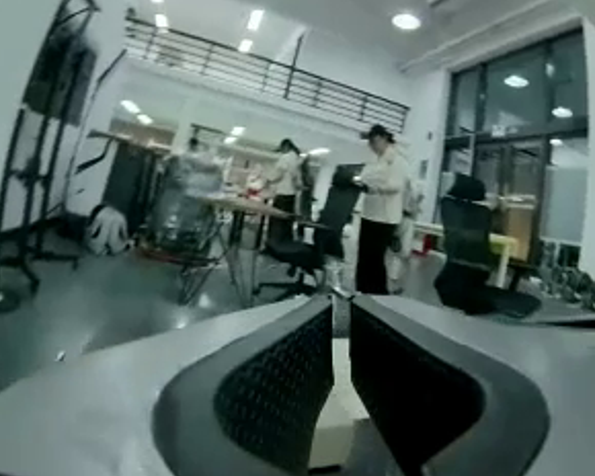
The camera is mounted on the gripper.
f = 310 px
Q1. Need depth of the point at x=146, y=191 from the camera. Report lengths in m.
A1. roughly 3.363 meters

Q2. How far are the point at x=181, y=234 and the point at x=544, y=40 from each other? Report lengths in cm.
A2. roughly 683.5 centimeters

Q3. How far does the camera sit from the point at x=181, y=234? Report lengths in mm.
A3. roughly 3059 millimeters

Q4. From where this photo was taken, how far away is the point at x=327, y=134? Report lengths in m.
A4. roughly 6.873 meters

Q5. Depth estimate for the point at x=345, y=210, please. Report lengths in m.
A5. roughly 2.401 meters

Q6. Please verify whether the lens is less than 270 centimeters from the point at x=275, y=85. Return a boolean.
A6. false

